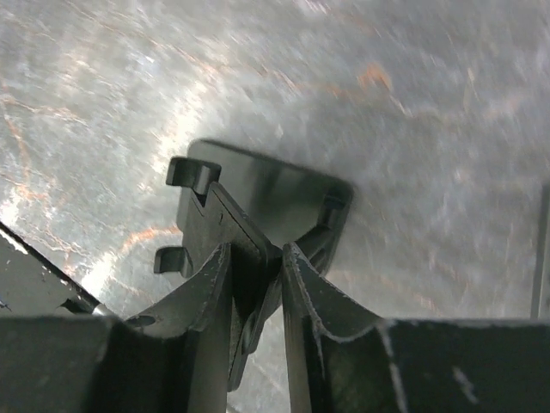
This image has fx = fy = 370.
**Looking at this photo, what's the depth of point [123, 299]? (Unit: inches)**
Approx. 12.0 in.

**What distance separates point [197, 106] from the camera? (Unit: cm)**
Approx. 25.7 cm.

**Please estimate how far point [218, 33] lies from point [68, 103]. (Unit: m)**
Approx. 0.130 m.

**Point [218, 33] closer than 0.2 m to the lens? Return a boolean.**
False

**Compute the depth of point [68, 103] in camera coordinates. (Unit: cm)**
Approx. 27.7 cm.

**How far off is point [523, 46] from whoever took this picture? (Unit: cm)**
Approx. 21.1 cm.

